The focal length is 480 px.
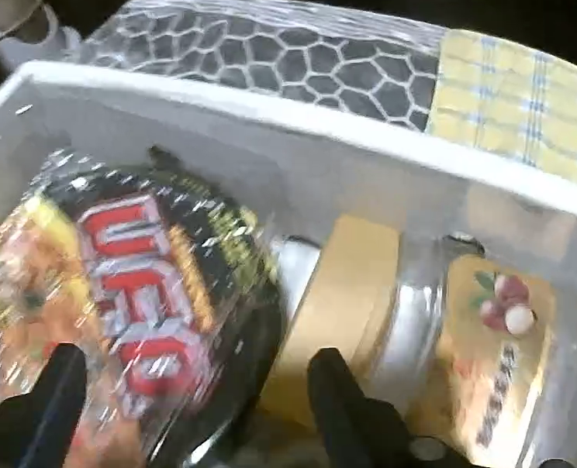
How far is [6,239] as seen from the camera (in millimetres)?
217

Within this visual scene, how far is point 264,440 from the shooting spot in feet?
0.604

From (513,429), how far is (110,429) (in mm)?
153

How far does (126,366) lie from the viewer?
18.3 centimetres

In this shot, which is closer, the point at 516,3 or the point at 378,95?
the point at 378,95

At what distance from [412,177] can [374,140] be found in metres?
0.019

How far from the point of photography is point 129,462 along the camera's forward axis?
163 mm

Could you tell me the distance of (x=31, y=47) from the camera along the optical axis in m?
0.918

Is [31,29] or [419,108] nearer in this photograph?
[419,108]

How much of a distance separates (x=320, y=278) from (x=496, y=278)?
7.1 cm

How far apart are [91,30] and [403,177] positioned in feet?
3.907

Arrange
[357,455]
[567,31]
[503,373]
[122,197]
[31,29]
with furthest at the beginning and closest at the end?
[31,29]
[567,31]
[122,197]
[503,373]
[357,455]

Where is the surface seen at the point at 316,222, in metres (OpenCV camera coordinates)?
(0.012, -0.005, 0.215)

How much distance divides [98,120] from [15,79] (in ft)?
0.175

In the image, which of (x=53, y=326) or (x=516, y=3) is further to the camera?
(x=516, y=3)

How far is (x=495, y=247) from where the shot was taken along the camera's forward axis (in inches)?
7.00

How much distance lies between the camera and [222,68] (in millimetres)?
345

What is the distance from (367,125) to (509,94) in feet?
0.643

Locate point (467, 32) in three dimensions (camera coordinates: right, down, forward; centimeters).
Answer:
(14.9, -15.8, 34.1)

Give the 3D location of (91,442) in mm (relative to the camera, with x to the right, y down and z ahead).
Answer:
(-76, 85, 167)

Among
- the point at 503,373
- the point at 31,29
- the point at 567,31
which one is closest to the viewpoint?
the point at 503,373

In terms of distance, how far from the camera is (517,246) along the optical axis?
0.566 ft

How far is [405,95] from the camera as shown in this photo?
314 millimetres
